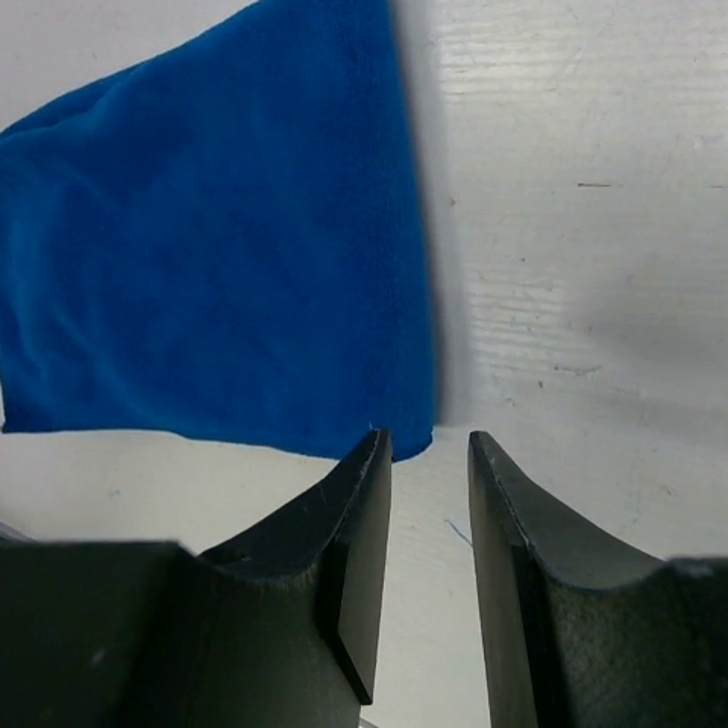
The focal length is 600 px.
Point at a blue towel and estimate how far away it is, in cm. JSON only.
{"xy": [190, 238], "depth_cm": 25.5}
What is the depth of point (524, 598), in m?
0.063
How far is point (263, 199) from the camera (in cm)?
23.0
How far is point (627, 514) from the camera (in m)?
0.201
